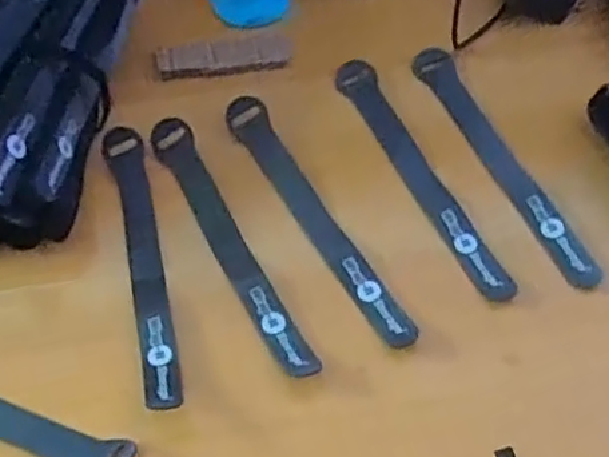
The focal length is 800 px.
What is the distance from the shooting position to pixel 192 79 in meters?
0.563

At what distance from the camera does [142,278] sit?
18.35 inches

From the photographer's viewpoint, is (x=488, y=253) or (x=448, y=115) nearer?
(x=488, y=253)

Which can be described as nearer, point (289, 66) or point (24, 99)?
point (24, 99)

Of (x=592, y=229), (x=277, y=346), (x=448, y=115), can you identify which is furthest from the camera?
(x=448, y=115)

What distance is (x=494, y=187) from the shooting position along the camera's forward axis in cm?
50.1

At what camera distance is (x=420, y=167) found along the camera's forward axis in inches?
20.04

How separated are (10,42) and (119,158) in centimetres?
9.5

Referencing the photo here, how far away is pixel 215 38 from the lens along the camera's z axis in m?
0.604

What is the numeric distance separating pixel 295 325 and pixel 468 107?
0.670 feet

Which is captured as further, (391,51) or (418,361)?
(391,51)

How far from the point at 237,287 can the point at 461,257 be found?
0.133m

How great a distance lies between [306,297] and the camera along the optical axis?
45.4cm

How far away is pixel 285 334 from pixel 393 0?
0.312 meters

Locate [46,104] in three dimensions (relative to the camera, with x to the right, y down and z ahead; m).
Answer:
(-0.158, -0.075, 0.492)

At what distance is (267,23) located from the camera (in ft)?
2.016

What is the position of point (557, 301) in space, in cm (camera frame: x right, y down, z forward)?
(14.4, 4.1, 45.1)

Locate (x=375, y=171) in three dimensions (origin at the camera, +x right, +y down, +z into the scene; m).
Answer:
(0.045, -0.036, 0.509)

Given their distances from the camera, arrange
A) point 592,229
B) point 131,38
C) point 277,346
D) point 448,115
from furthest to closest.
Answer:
1. point 131,38
2. point 448,115
3. point 592,229
4. point 277,346

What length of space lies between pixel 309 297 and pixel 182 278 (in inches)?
2.99

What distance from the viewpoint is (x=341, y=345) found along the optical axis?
436 mm

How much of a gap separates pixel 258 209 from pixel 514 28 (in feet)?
0.836

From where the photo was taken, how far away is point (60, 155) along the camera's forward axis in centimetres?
48.2
